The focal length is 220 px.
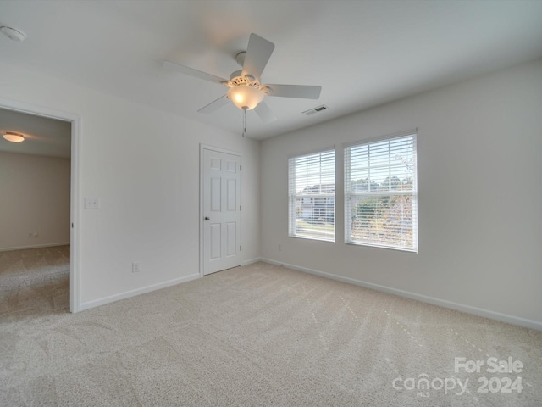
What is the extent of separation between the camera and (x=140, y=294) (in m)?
2.90

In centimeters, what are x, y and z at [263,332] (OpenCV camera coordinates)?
(-7, 121, 204)

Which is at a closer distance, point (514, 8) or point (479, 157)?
point (514, 8)

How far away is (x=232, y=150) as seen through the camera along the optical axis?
4.10m

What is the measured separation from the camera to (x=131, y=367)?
5.27 ft

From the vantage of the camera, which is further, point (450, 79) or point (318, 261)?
point (318, 261)

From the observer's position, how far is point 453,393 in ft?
4.58

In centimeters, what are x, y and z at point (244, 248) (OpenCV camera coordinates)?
(-53, 90, 432)

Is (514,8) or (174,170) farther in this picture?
(174,170)

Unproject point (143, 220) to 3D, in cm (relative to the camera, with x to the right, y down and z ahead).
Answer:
(-174, 24, 299)

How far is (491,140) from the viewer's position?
227 cm

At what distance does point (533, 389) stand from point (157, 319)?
302 cm

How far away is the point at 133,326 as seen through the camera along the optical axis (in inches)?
85.0

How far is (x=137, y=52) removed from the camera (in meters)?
1.91

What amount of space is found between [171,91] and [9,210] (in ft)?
20.7

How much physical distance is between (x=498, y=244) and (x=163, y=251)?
13.1ft

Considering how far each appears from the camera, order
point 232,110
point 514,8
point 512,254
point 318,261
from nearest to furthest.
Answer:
point 514,8, point 512,254, point 232,110, point 318,261

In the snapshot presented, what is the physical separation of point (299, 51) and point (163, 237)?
113 inches

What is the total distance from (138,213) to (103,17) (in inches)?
82.6

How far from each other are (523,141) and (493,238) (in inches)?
38.9

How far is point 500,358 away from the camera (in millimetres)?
1699

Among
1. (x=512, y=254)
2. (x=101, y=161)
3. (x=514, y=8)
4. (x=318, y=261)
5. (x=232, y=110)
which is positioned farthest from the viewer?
(x=318, y=261)

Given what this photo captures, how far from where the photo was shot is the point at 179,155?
336cm
